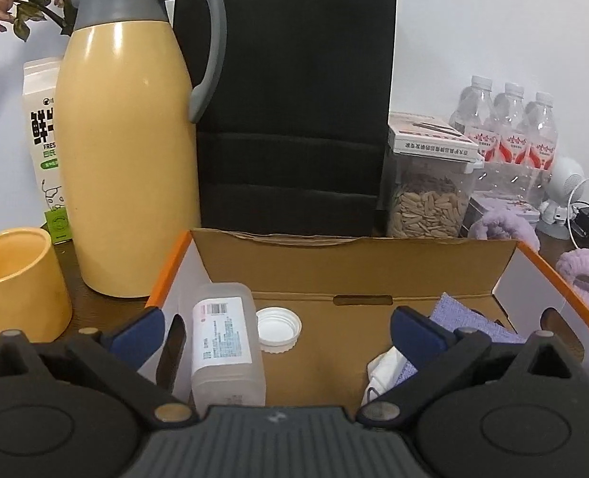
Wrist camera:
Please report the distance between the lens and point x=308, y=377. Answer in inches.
10.0 inches.
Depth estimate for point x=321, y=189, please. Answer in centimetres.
42.4 centimetres.
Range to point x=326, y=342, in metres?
0.289 metres.
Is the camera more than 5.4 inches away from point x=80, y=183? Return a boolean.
True
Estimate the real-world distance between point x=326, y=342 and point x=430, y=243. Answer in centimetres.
13.1 centimetres.
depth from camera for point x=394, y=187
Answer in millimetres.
415 millimetres.
